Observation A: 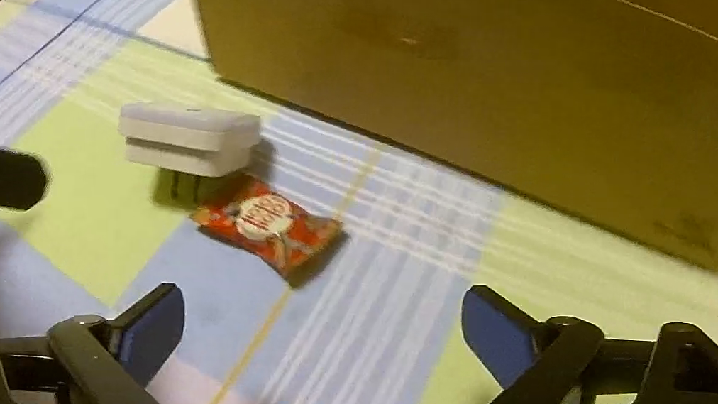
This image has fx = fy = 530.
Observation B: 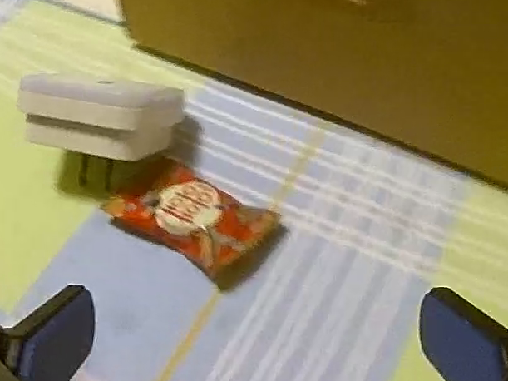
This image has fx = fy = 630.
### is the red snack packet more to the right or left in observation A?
Left.

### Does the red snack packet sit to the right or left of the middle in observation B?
Left.

